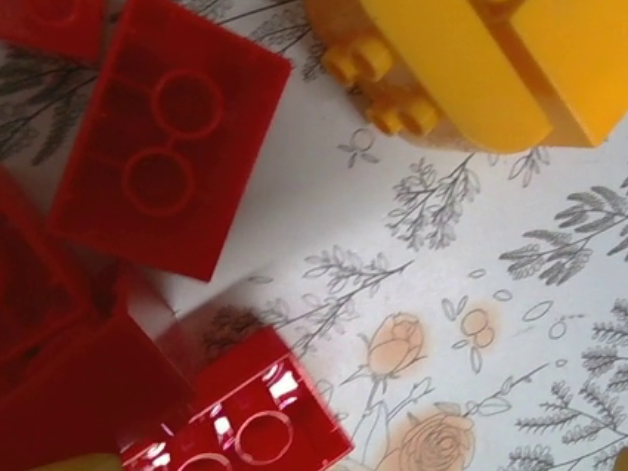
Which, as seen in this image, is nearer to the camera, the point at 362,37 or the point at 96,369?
the point at 96,369

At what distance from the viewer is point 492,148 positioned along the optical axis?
12.4 cm

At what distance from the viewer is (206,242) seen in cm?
11.7

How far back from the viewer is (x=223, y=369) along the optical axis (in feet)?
0.437

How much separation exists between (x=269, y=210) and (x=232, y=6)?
4.7cm

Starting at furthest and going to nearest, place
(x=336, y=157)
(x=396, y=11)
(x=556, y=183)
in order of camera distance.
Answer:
(x=556, y=183) > (x=336, y=157) > (x=396, y=11)

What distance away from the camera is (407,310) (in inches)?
6.30

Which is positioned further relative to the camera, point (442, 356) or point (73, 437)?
point (442, 356)

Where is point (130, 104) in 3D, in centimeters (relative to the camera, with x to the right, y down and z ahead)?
(-3.4, -2.4, 11.1)

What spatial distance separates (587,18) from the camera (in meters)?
0.126

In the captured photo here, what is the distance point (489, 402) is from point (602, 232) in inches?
2.55

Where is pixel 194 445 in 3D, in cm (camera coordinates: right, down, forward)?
(-2.6, 4.6, 12.4)

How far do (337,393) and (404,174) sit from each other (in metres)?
0.063

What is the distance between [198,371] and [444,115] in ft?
0.271

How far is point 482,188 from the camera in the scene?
0.161 meters

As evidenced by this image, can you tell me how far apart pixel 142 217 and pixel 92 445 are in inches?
1.67

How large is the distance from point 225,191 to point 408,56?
45 millimetres

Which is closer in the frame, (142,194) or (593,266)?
(142,194)

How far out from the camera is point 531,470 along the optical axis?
18.4 cm

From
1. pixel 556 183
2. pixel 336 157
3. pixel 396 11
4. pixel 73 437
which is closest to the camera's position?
pixel 73 437

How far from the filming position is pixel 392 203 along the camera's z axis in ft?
0.503

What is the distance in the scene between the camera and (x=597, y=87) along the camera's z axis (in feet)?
0.425

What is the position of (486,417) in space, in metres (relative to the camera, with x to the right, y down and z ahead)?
(0.054, 0.057, 0.175)
